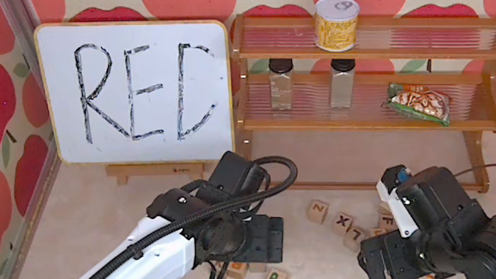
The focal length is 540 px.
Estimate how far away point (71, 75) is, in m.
0.994
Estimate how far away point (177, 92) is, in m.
1.009
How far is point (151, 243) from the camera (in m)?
0.543
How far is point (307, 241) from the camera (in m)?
1.013
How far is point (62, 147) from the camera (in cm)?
105.1
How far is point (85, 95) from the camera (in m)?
1.007
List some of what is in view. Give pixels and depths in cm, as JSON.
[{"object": "snack packet", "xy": [434, 103], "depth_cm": 95.4}, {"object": "yellow tin can", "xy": [337, 20], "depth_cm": 88.0}]
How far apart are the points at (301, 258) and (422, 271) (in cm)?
35.1
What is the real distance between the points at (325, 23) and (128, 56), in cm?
37.0
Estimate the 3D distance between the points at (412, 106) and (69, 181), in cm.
69.8
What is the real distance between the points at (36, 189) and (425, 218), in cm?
88.5
